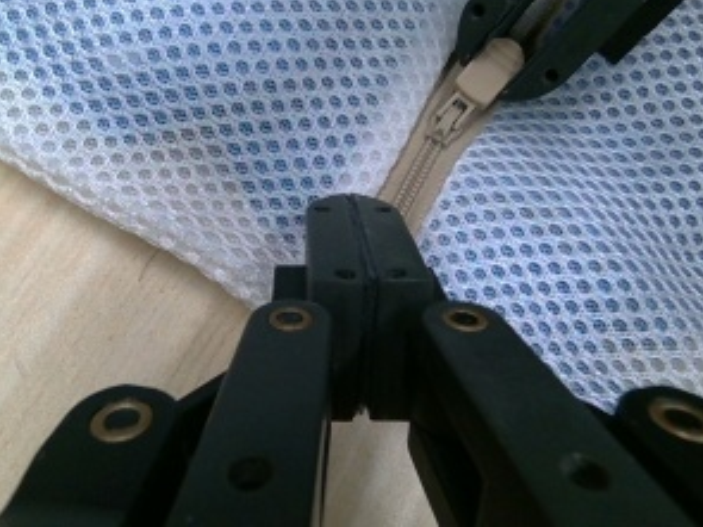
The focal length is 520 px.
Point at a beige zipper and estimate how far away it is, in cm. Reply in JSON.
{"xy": [453, 115], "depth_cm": 12.3}
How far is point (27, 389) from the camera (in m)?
0.101
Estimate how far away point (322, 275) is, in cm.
6.5
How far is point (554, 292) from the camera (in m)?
0.104
